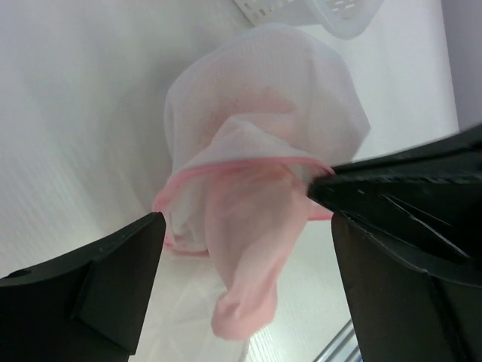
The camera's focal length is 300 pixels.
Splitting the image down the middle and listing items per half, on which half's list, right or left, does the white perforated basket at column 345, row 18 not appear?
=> left
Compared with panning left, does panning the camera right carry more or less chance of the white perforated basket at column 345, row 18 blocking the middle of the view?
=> more
